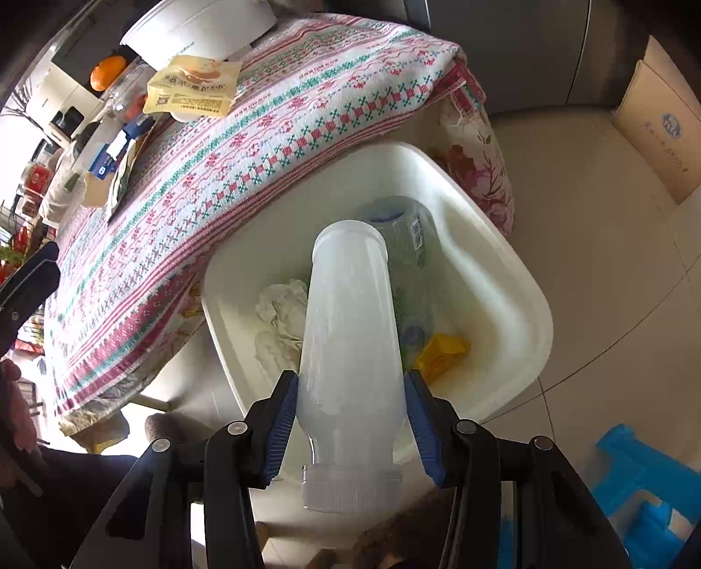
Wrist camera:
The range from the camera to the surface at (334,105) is 14.4 centimeters.
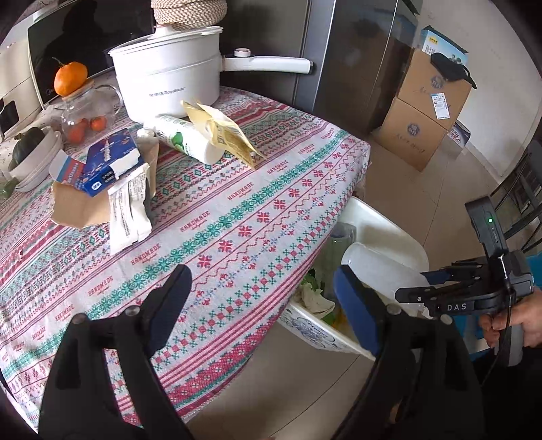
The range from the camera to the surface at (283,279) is 20.2 centimeters.
